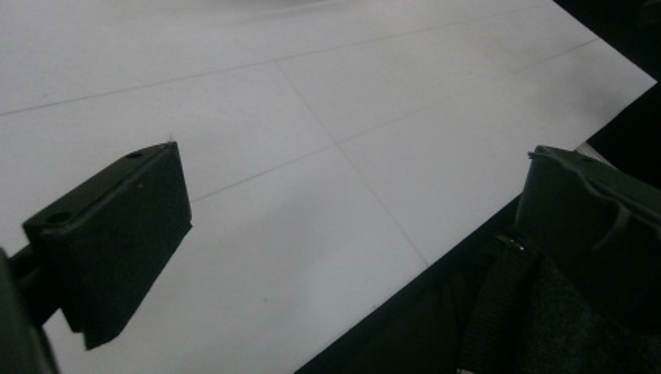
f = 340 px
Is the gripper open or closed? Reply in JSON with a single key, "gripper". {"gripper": "open"}
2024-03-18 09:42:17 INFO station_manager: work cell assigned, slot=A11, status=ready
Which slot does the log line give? The log line gives slot A11.
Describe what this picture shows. Two dark gripper fingers reach in over a pale, flat surface marked with thin lines, with dark areas beyond its edge.
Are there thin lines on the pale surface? Yes, there are.
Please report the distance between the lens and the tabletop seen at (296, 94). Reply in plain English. Depth: 0.267 m.
